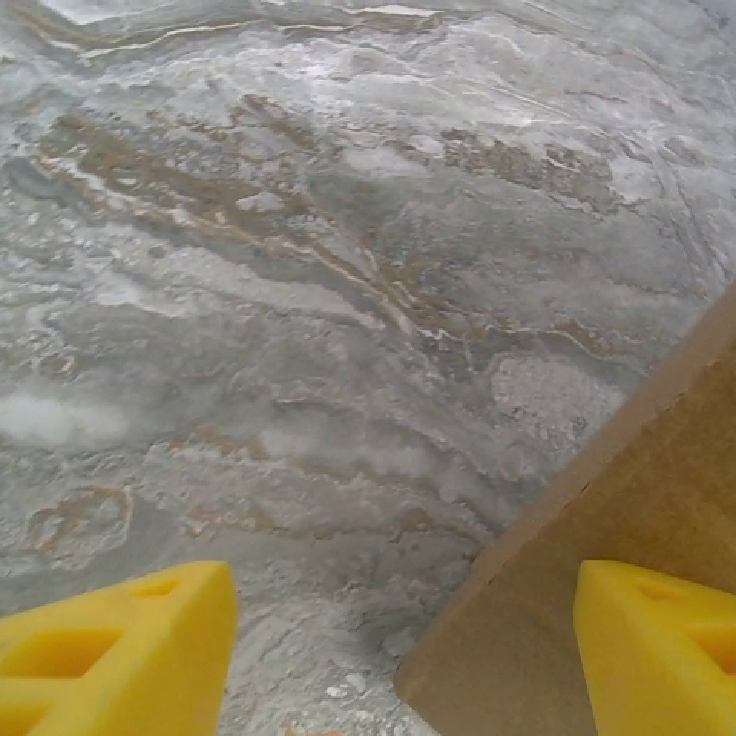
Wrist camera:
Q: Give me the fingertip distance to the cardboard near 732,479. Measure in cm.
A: 5.0cm
